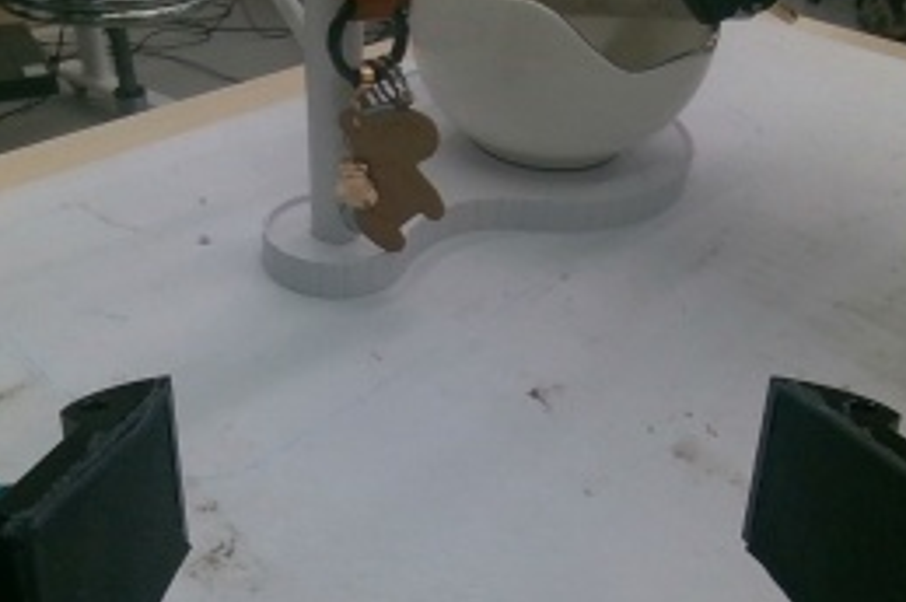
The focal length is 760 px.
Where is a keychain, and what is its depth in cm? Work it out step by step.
Position in the image: (386, 194)
Endpoints: (340, 124), (431, 119)
Size in pixels = √((431 - 340)² + (124 - 119)²) = 91 px
Physical size ≈ 3.1 cm
Distance = focal length · physical size / size in pixels = 760 · 3.1 / 91 = 25.9 cm
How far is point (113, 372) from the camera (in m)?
0.258
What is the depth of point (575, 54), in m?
0.290
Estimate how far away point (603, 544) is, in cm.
21.7
